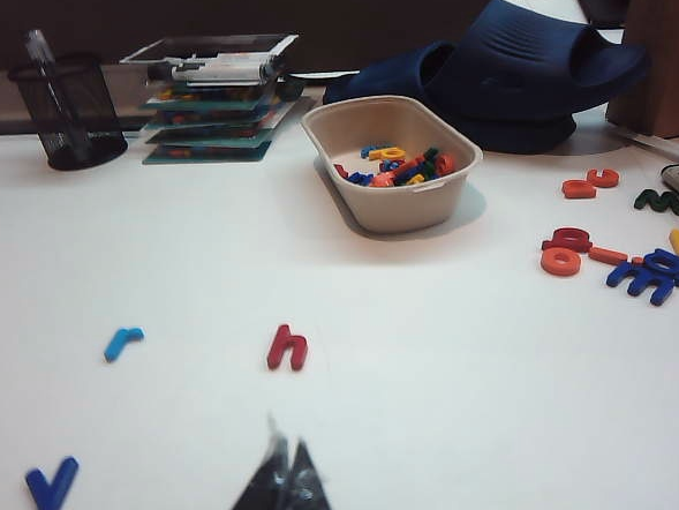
The surface at (643,141) farther than the surface at (490,464) by in cm?
23.7
What's the distance to the surface at (674,230) from the camera position in cm?
36.4
How far does the surface at (171,501) lie from the point of view of this shot in cm?
23.6
